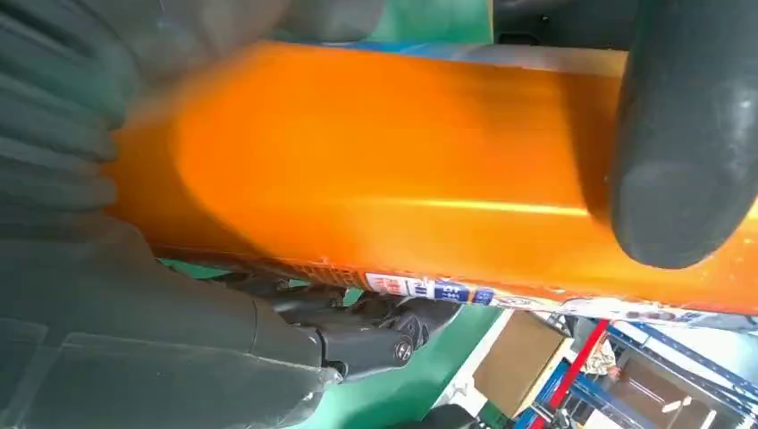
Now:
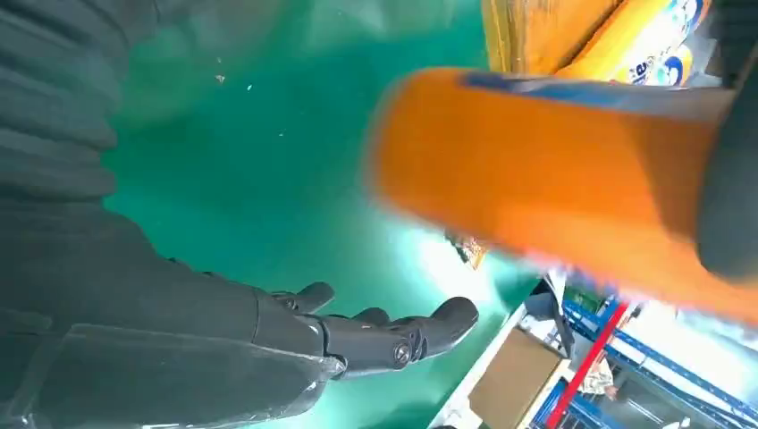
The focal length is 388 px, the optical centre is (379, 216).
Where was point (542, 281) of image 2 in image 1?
hidden
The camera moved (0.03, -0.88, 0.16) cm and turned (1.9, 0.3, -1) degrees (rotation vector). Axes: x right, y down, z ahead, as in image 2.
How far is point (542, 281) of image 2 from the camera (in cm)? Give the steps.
Match in image 1: hidden, so can't triangulate
Depth by eye ≈ 88.4 cm
